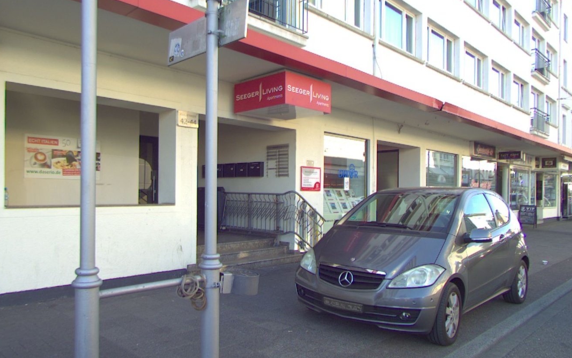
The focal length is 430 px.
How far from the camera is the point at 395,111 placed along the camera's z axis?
11242 millimetres

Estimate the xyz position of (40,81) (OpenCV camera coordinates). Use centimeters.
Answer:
(-316, -121, 523)

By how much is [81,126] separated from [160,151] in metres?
1.80

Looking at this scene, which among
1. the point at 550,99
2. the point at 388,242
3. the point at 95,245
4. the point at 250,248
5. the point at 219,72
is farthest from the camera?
the point at 550,99

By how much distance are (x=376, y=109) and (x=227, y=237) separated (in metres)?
4.81

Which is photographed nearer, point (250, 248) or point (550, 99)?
point (250, 248)

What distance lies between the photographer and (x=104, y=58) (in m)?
2.16

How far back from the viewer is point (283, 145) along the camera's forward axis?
9314 mm

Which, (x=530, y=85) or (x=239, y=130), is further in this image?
(x=530, y=85)

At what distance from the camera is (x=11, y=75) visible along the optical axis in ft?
16.3

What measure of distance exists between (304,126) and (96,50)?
7.35m

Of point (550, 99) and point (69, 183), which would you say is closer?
point (69, 183)

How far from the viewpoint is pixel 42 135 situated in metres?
7.08

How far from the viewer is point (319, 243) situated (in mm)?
5268

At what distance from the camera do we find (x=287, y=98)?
685 cm

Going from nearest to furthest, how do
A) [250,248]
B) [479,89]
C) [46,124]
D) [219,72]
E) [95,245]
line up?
[219,72]
[95,245]
[46,124]
[250,248]
[479,89]

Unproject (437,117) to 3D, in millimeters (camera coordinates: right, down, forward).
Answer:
(4003, -1574, 12215)

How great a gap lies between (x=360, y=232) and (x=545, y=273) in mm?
5555

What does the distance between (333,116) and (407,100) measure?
1.60 m

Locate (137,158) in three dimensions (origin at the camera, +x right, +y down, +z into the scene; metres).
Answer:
(-3.02, -0.41, 8.47)

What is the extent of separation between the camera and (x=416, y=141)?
44.0ft

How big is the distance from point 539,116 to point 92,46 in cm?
2684

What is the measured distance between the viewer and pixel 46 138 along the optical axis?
23.3ft
